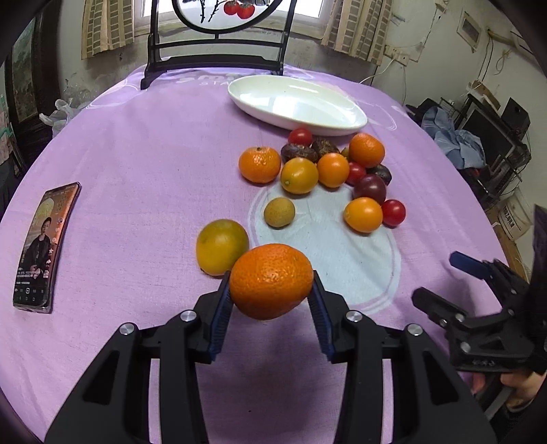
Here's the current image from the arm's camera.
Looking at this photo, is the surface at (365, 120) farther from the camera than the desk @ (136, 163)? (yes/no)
Yes
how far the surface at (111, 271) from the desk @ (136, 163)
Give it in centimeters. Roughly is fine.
I get 14 centimeters.
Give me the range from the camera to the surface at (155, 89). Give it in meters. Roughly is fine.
It's 0.34 meters away.
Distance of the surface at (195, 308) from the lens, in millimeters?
Approximately 82 millimeters.
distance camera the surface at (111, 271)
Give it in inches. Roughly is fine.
Estimated at 5 inches.
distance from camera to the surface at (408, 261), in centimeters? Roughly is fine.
Around 19 centimeters.
